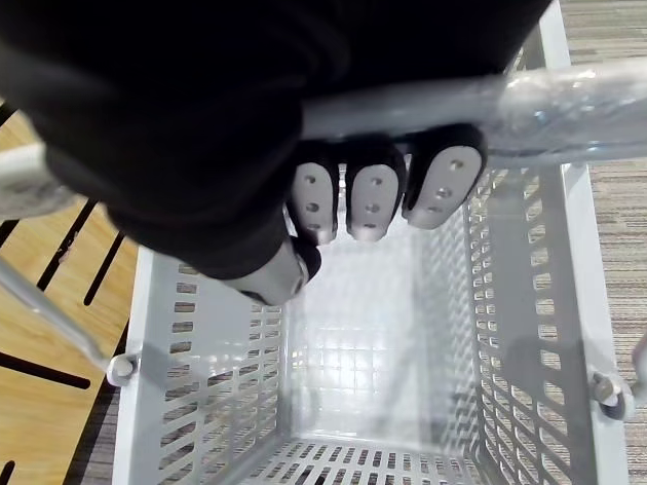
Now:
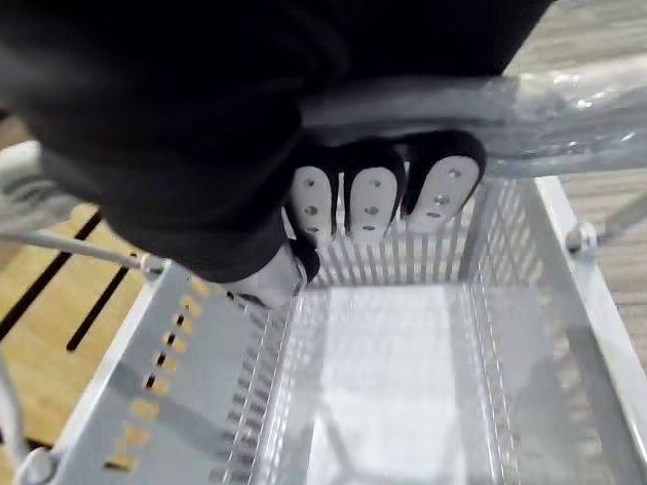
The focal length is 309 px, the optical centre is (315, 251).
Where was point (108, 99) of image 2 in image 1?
on the gripper
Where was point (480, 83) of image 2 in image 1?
on the gripper
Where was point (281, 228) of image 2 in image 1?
on the gripper
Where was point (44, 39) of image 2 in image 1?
on the gripper
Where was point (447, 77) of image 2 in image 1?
on the gripper
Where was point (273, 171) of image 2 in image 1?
on the gripper
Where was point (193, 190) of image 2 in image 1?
on the gripper
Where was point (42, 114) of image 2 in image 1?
on the gripper
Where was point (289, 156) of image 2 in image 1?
on the gripper
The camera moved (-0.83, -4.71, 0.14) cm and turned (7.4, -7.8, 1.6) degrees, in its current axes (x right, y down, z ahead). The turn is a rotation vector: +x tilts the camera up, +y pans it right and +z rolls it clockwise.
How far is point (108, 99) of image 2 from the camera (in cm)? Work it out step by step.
In image 1: it moves with the camera, so can't triangulate
Estimated depth: about 4.1 cm
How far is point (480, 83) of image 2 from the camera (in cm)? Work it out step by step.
In image 1: it moves with the camera, so can't triangulate
Estimated depth: about 6.3 cm
